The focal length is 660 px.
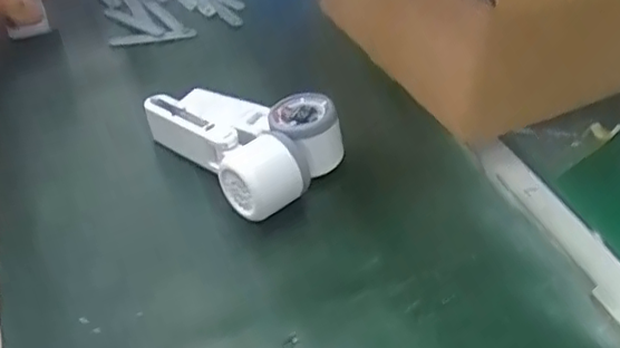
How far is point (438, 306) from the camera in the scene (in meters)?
0.48

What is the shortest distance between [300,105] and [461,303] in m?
0.21

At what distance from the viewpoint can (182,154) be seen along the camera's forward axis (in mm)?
582

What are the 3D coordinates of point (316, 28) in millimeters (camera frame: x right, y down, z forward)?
(8, -188, 853)

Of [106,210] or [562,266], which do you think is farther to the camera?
[106,210]

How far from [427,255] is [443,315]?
0.05 metres

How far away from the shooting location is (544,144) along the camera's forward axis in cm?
61.5

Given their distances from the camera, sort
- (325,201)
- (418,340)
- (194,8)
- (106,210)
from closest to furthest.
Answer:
1. (418,340)
2. (325,201)
3. (106,210)
4. (194,8)

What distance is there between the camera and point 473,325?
1.520 ft

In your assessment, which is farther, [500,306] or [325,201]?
[325,201]

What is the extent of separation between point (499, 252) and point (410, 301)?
8.3cm

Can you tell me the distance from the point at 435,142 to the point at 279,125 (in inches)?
5.56

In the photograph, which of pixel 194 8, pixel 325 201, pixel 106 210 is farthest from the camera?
pixel 194 8

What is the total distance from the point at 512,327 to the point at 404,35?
30.4 centimetres

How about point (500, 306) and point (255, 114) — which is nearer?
point (500, 306)

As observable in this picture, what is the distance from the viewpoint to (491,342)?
1.478 ft

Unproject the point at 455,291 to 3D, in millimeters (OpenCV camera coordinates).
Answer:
(107, 87, 487)

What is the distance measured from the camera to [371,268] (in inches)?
19.69

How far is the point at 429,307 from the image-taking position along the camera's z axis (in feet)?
1.57

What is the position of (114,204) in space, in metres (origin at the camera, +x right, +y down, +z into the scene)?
(-0.182, 0.029, 0.614)

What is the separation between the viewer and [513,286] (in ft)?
1.59

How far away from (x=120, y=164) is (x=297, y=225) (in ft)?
0.71

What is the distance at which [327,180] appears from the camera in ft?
1.84
